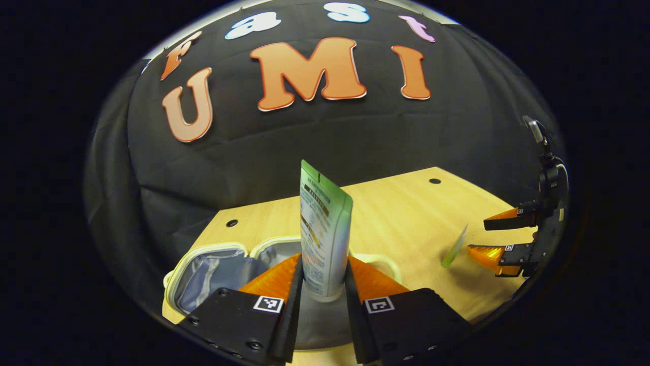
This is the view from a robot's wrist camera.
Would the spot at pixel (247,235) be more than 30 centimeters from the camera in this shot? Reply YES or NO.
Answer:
YES.
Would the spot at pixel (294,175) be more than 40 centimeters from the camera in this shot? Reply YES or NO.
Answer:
YES.
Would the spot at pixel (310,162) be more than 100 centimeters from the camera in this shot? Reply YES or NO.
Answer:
NO.
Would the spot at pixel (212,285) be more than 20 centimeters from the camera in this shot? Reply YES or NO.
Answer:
YES.
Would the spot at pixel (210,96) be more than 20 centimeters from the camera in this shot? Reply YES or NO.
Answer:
YES.
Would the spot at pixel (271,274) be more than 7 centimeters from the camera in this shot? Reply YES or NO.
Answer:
YES.
